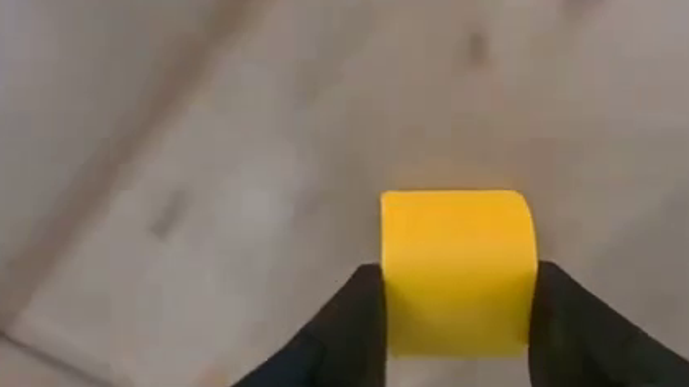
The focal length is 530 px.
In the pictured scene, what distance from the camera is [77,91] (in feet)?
0.303

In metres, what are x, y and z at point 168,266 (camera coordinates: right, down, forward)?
(-0.034, 0.014, 0.108)

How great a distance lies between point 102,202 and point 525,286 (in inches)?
3.09

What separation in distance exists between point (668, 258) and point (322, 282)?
68 millimetres

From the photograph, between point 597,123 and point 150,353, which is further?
point 150,353

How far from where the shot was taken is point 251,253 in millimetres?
105

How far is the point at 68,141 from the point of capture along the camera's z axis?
0.097m

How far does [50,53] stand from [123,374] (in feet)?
0.237

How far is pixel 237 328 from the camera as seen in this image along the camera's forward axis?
0.377 feet

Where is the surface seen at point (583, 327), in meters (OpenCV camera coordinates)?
(0.035, 0.020, 0.074)

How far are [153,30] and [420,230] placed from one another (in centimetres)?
5.4

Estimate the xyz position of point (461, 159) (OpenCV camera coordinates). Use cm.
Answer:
(2.1, -0.6, 9.2)

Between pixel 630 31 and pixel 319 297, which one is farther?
pixel 319 297

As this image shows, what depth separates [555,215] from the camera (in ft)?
0.311

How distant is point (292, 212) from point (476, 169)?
34 millimetres

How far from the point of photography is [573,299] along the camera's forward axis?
84 millimetres

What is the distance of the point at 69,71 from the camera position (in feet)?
0.298

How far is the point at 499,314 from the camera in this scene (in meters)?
0.092

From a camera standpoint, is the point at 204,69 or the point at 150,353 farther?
the point at 150,353

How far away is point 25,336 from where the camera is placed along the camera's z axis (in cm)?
12.1
